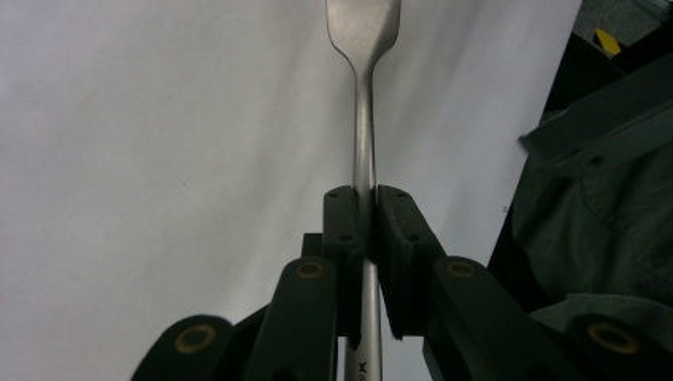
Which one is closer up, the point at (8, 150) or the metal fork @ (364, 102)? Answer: metal fork @ (364, 102)
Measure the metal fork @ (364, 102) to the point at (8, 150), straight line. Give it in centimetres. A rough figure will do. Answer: 13
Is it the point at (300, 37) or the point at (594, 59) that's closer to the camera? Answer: point at (300, 37)
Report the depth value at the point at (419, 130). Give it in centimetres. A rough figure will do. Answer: 16
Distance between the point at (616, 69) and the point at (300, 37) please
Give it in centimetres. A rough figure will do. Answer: 26
